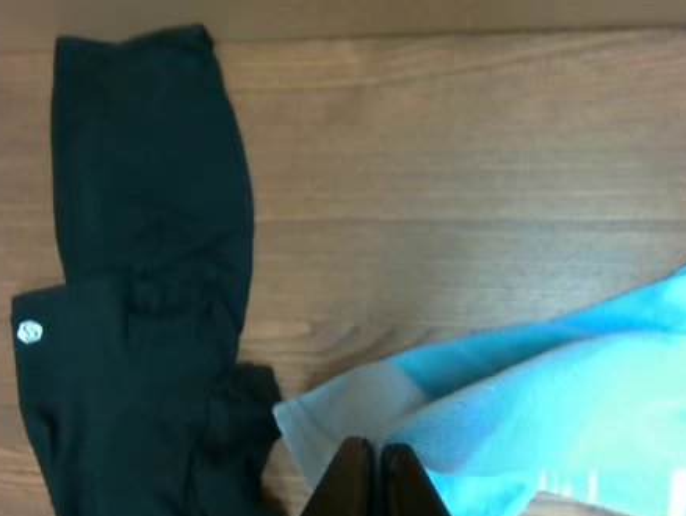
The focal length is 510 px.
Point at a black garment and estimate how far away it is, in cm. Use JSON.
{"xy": [151, 422], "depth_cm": 39.7}
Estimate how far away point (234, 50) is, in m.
0.470
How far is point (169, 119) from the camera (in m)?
0.453
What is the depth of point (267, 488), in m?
0.407
